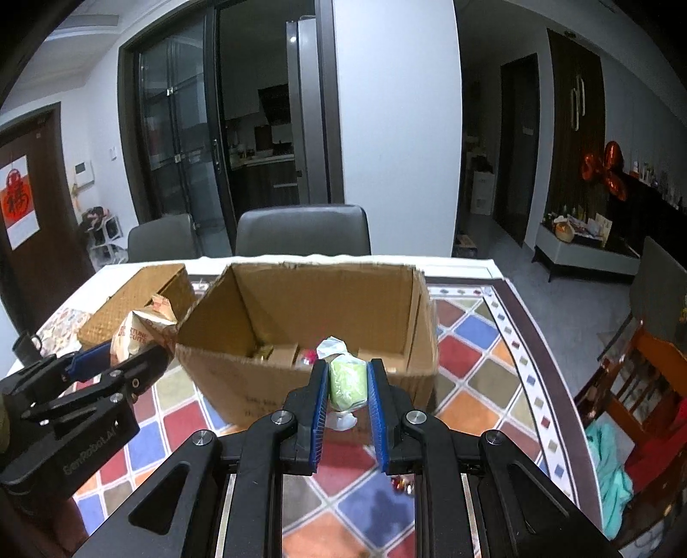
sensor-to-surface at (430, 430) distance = 66 millimeters
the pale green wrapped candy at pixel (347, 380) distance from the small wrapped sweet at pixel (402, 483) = 189 millimeters
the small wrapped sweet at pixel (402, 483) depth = 212 millimeters
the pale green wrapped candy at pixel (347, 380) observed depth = 111 millimeters
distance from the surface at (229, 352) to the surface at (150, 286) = 264 millimeters
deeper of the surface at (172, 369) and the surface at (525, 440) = The surface at (172, 369)
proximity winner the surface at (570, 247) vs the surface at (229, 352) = The surface at (229, 352)
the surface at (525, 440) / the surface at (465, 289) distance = 329 millimeters
